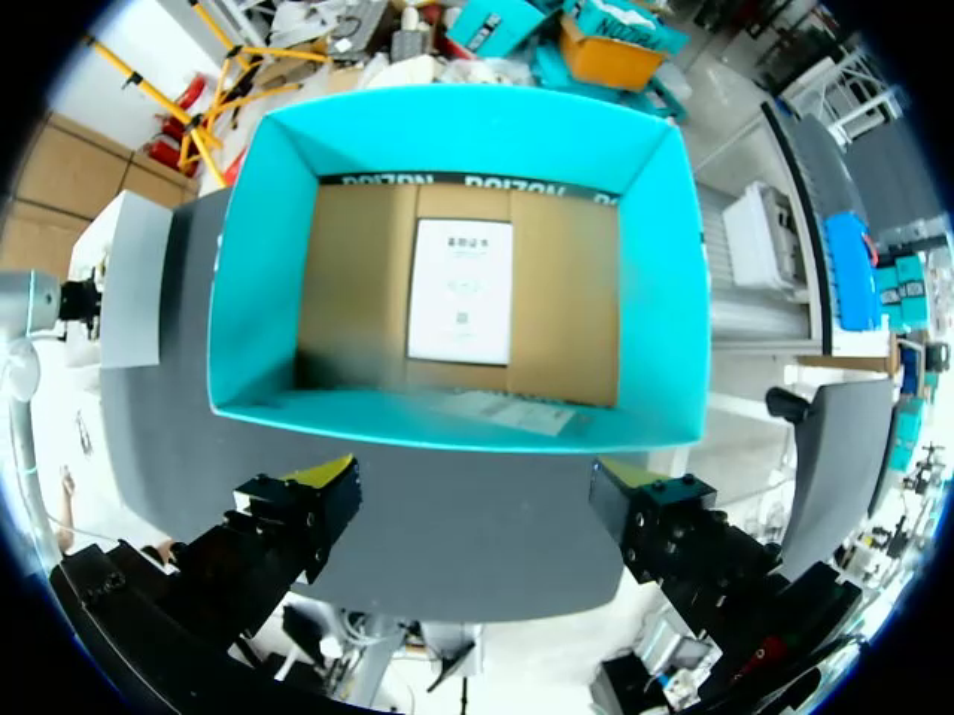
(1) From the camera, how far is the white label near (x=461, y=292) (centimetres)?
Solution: Roughly 34.5 cm.
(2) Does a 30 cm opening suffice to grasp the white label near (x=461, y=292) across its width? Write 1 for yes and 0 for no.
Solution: 1
